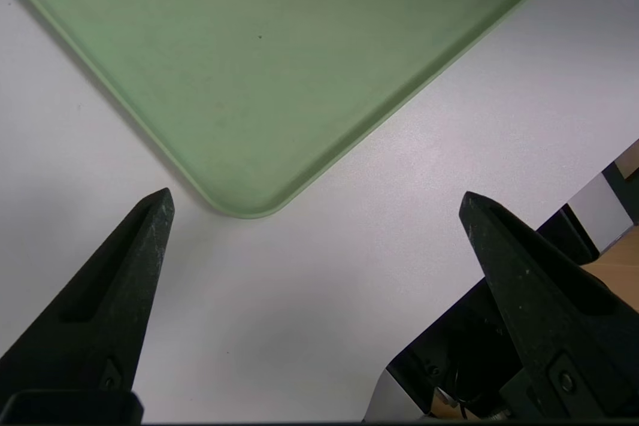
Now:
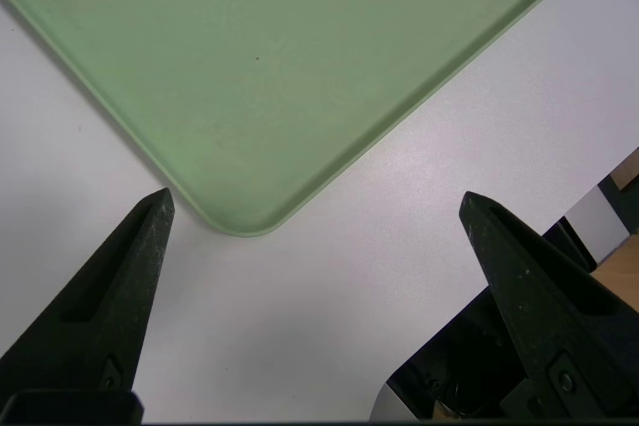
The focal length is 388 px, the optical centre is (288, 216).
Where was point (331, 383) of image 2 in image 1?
[332, 366]
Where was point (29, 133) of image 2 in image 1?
[31, 113]
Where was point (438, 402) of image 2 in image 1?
[437, 389]
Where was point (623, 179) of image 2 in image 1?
[628, 167]
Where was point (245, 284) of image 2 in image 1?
[247, 267]
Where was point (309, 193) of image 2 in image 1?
[312, 176]
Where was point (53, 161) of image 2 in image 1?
[55, 141]
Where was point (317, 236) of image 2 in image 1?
[320, 219]
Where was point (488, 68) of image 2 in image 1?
[495, 51]
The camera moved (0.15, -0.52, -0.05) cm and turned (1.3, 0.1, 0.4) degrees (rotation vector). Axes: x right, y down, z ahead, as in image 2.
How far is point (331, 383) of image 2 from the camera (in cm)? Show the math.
Match in image 1: (332, 366)
Lens distortion: small
With the camera's turn undone = (332, 366) rotated by (-1.3, -0.1, -0.4) degrees = (333, 376)
Shift in y = 376 - 383 = -7 px, too small to triangulate
Estimated depth ≈ 27.3 cm
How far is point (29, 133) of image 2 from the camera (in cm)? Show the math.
Match in image 1: (31, 113)
Lens distortion: small
With the camera's turn undone = (31, 113) rotated by (-1.3, -0.1, -0.4) degrees = (31, 124)
Shift in y = 124 - 133 = -9 px, too small to triangulate
Estimated depth ≈ 22.4 cm
